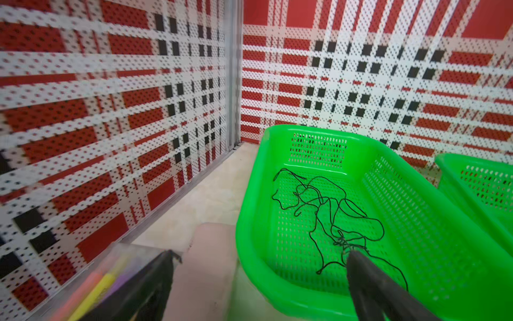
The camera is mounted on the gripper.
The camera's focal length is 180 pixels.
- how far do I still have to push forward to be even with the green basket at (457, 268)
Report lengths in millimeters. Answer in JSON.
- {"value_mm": 63}
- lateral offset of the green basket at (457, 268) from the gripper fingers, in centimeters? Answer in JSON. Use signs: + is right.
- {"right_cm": 21.8}
